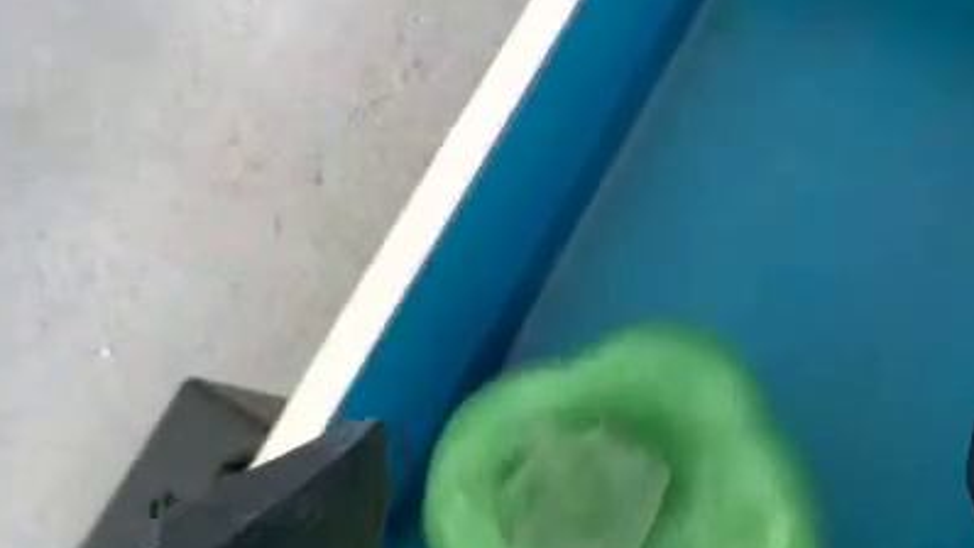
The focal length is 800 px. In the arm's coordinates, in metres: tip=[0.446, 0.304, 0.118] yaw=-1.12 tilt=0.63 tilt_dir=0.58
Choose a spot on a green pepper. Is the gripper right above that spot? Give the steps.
Green pepper: at (620, 514)
Spot straight below the gripper: (682, 477)
Offset right in the image ≈ -0.012 m
Offset up in the image ≈ -0.006 m
Image right, in the arm's axes = (cos(yaw), sin(yaw)) = (cos(-1.12), sin(-1.12)) = (0.436, -0.900)
Image up, in the arm's axes = (-sin(yaw), cos(yaw)) = (0.900, 0.436)
Move = offset right × image right + offset up × image up = -0.012 × (0.436, -0.900) + (-0.006) × (0.900, 0.436) = (-0.011, 0.008) m
Target = tip + move = (0.446, 0.304) + (-0.011, 0.008) = (0.435, 0.312) m
Distance to move = √((-0.011)² + 0.008²) = 0.014 m
Lined up (within 0.02 m)? 0.014 < 0.02, so yes
